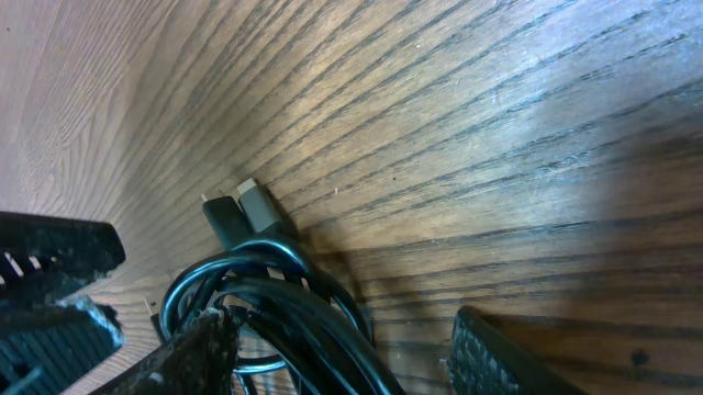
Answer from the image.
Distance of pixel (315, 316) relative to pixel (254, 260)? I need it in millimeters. 27 millimeters
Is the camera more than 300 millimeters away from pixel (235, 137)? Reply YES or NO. NO
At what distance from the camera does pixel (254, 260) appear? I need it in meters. 0.110 meters
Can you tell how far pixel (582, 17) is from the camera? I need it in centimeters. 7.1 centimeters
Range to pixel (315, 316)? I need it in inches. 3.8 inches
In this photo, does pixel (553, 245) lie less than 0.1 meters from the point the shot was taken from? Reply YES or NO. YES
